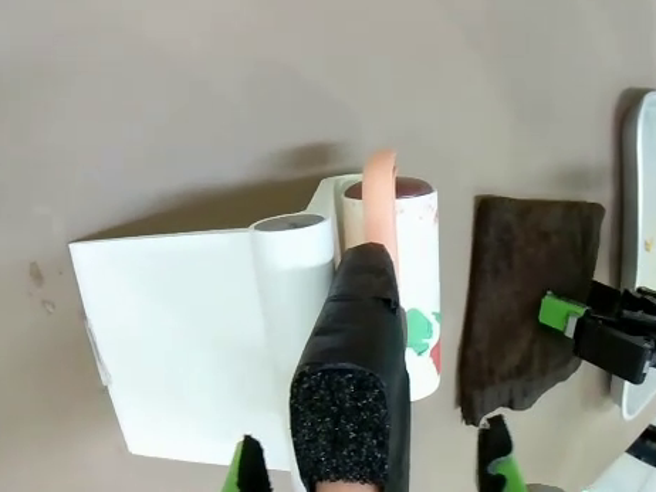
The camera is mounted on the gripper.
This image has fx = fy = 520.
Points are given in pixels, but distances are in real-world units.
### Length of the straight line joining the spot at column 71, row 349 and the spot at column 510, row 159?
approx. 294 millimetres

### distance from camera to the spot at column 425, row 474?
approx. 346 millimetres

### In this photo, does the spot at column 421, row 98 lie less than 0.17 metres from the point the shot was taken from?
no

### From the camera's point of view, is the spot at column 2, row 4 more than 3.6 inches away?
yes

